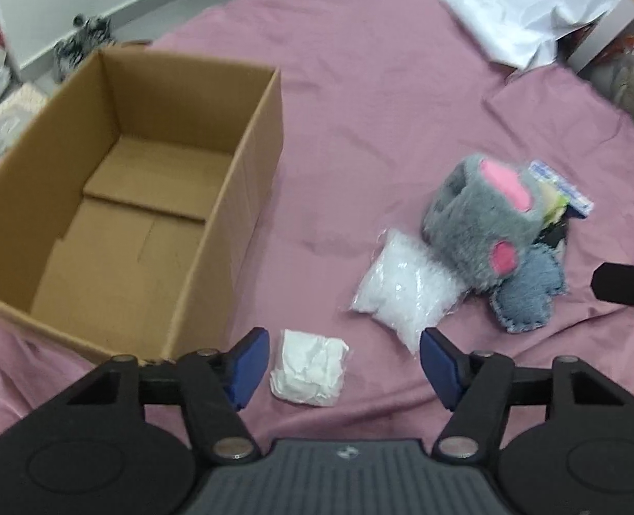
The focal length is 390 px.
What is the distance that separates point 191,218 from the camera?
265 millimetres

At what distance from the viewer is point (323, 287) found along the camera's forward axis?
0.848 ft

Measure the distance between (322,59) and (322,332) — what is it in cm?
29.3

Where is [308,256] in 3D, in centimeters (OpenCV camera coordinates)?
(-0.6, -0.1, 26.9)

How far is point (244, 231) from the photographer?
0.227 meters

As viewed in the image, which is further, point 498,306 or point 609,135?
point 609,135

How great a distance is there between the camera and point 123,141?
0.293 m

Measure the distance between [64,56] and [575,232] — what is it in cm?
126.6

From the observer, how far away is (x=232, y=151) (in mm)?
294

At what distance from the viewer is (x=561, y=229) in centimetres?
25.9

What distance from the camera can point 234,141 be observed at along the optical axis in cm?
28.8

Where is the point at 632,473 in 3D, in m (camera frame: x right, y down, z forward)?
(0.051, 0.037, 0.040)

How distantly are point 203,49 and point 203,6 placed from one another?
1.140 meters

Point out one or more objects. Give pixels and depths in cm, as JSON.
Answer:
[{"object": "pink bedsheet", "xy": [377, 70], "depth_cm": 38.4}, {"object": "cardboard box", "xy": [108, 208], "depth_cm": 26.3}, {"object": "grey plush paw", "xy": [480, 220], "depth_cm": 22.1}]

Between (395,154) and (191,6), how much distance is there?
1349 millimetres

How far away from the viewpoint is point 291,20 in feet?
1.362

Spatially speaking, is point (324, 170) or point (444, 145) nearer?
point (324, 170)

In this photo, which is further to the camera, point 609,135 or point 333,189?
point 609,135
